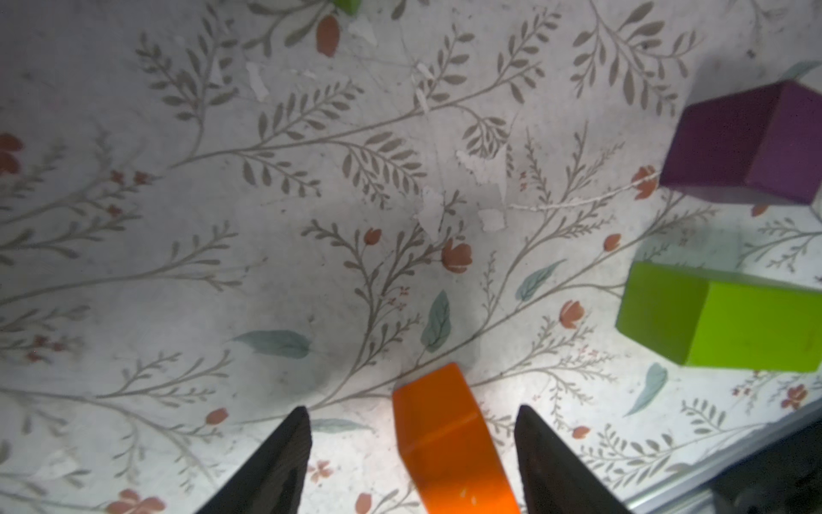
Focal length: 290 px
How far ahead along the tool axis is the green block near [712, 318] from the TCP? 1.5 centimetres
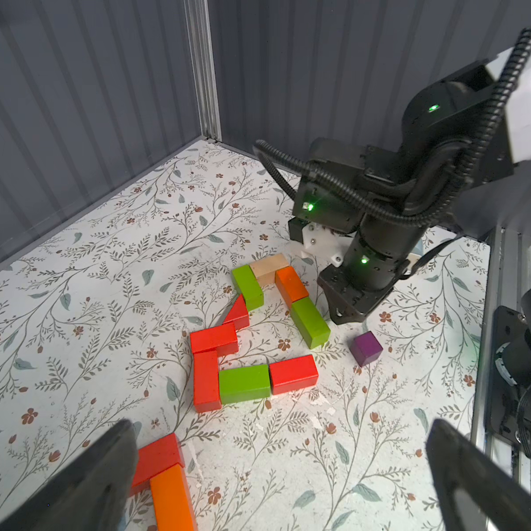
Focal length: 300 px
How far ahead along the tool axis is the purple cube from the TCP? 24.1 centimetres
